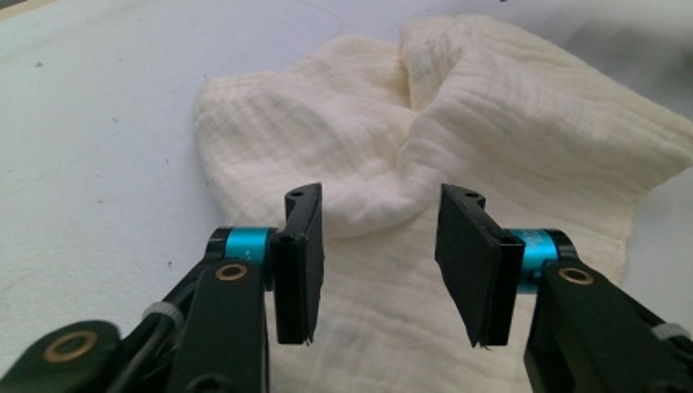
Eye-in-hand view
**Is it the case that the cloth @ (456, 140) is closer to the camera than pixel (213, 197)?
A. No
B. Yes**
B.

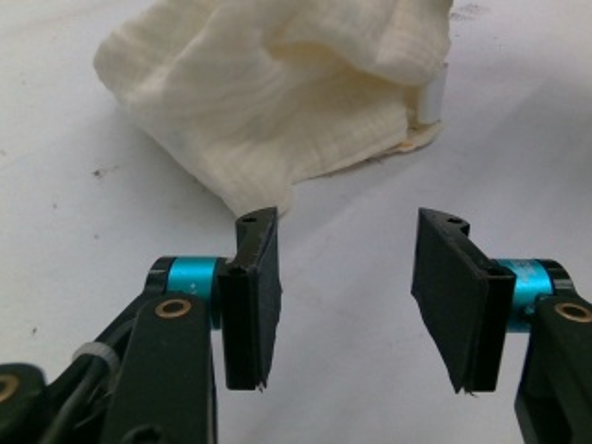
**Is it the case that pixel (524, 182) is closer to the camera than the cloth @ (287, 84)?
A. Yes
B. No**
B.

